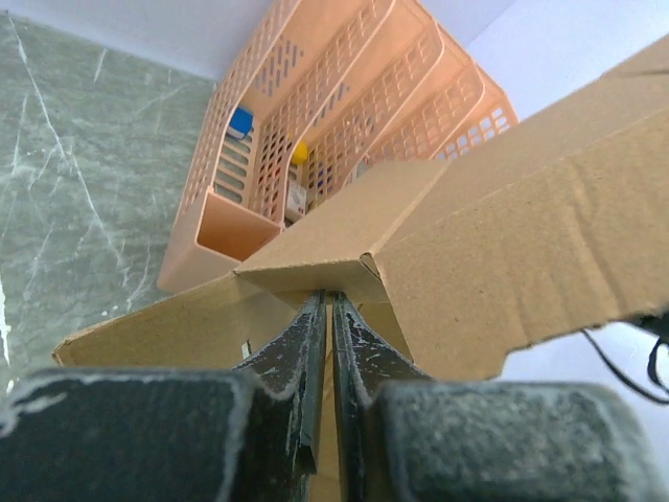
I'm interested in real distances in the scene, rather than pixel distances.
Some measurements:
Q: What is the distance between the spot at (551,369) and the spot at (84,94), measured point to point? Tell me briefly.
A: My estimate is 29.0 in.
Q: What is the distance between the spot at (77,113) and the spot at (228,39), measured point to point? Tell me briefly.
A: My estimate is 9.3 in.
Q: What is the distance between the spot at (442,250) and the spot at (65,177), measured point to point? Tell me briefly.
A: My estimate is 15.6 in.
